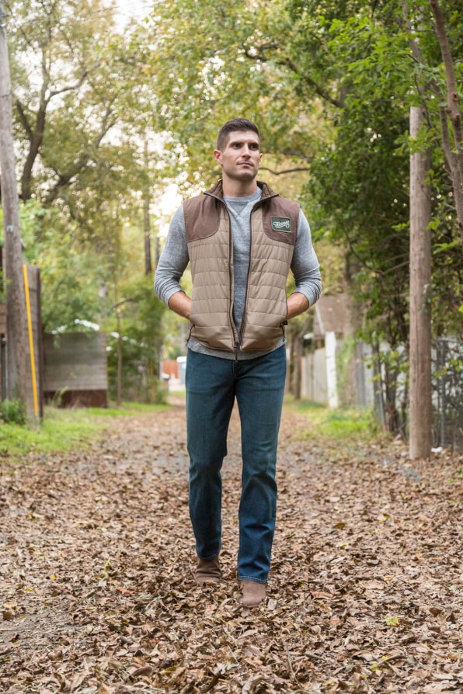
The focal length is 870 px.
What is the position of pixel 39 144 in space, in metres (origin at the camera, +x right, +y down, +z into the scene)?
(-4.92, -5.20, 22.20)

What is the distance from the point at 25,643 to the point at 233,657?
0.96 meters

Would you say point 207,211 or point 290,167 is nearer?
point 207,211

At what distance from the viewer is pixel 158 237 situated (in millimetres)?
34281

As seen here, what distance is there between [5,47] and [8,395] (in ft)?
17.1

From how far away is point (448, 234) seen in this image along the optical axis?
10.3 meters

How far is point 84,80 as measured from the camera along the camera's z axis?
72.7ft

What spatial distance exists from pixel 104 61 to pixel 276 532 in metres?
15.1

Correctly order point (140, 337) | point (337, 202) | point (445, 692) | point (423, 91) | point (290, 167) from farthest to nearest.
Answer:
point (140, 337) → point (290, 167) → point (337, 202) → point (423, 91) → point (445, 692)

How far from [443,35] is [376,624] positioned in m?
4.19

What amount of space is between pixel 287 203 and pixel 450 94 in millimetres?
2788

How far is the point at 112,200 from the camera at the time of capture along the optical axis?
23.8m

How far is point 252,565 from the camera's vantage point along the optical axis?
419 cm

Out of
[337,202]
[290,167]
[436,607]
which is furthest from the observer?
[290,167]

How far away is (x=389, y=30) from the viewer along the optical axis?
27.2 ft

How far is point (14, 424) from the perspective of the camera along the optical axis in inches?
483

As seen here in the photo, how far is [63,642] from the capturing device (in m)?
3.70

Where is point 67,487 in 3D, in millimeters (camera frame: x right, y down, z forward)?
(-1611, 1375, 8500)

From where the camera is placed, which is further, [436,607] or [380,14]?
[380,14]

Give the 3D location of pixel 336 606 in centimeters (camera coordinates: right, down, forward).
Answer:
(50, 123, 411)

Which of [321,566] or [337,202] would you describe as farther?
[337,202]

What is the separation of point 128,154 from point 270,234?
65.4ft

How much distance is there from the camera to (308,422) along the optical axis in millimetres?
18641
